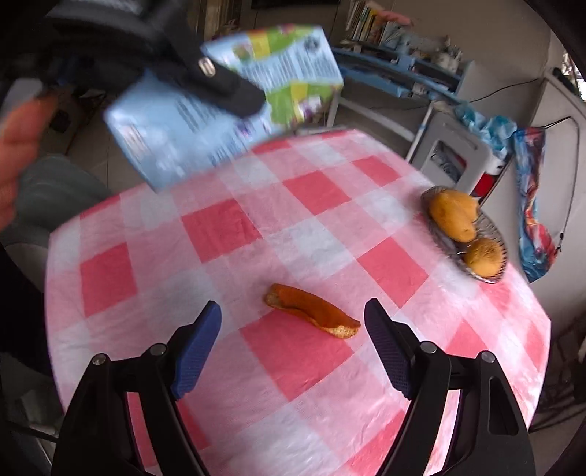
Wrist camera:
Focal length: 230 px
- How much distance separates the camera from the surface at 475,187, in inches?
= 29.4
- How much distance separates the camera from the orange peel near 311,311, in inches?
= 5.3
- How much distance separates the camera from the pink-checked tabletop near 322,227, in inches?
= 7.6
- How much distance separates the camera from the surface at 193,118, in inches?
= 3.0
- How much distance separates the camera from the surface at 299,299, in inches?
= 5.5
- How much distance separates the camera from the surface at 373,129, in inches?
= 51.8
